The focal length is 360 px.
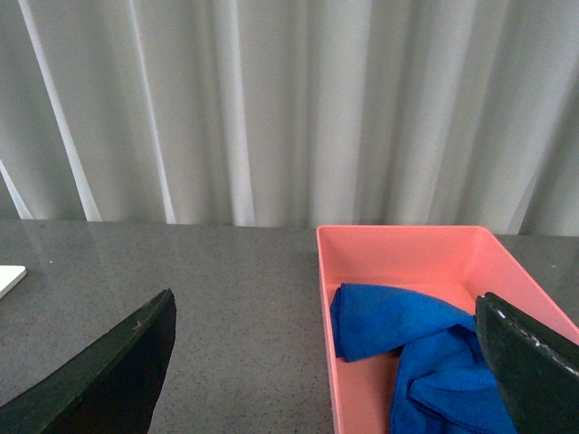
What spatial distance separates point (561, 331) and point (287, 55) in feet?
1.693

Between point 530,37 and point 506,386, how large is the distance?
2.080 feet

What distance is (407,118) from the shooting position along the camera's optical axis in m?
0.614

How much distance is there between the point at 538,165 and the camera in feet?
1.990

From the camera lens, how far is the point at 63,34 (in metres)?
0.563

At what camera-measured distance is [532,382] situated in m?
0.079

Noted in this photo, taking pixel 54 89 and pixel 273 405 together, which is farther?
pixel 54 89

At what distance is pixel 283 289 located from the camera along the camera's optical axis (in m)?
0.549

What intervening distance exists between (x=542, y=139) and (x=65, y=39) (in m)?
0.784

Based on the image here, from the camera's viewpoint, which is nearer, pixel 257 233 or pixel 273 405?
pixel 273 405

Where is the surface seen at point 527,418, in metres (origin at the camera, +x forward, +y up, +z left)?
(0.081, -0.044, -0.054)

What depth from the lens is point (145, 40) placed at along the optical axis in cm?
54.7

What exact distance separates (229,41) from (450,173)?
1.443ft

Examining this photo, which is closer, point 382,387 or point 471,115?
point 382,387

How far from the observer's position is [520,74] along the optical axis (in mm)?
564

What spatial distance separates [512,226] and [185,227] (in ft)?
2.083

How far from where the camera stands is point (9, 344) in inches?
18.14

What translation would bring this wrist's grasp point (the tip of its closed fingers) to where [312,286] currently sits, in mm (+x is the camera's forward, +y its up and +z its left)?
(458, -78, -27)

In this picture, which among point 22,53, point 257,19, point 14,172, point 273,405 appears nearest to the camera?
point 273,405

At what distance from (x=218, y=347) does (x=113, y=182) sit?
0.432m

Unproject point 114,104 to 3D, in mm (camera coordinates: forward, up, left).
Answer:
(638, 209, 313)

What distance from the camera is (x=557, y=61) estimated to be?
0.532m

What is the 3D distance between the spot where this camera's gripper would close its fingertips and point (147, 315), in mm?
44

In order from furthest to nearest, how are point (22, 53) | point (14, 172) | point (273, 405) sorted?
1. point (14, 172)
2. point (22, 53)
3. point (273, 405)

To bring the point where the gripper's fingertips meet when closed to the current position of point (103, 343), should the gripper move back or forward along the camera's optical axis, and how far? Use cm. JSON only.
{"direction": "back", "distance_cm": 2.5}

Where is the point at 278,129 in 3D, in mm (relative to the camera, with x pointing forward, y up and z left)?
(633, 161, 20)

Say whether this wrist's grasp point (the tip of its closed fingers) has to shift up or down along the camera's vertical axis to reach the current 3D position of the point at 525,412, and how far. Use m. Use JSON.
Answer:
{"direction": "down", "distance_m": 0.021}
